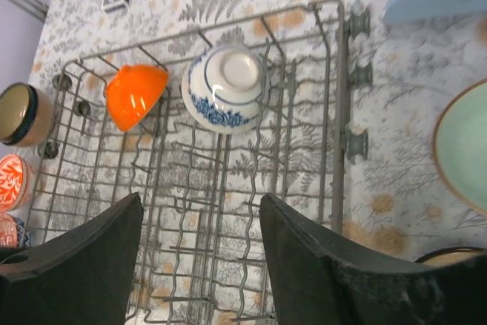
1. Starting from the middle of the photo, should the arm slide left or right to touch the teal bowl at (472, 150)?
Right
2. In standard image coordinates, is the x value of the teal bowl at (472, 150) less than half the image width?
No
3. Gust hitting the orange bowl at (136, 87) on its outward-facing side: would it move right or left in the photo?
Right
